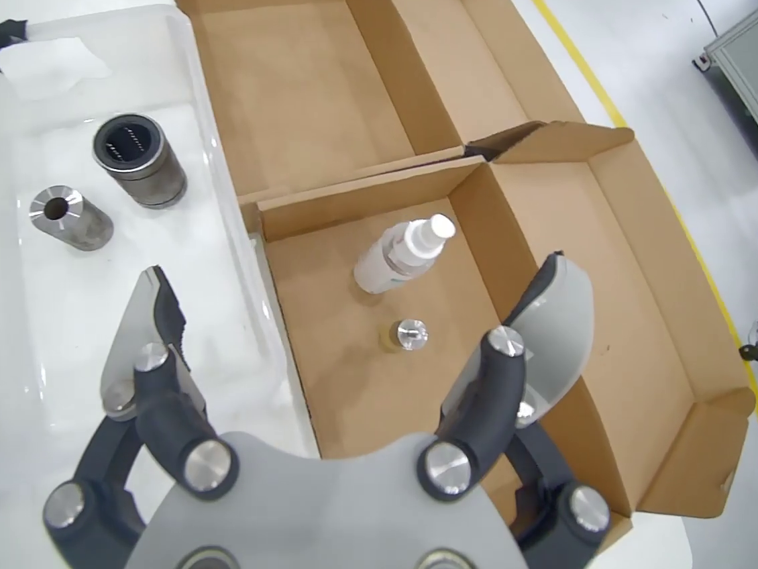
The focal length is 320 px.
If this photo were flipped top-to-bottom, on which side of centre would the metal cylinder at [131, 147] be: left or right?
Left.
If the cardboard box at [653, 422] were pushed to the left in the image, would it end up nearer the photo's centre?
Yes.
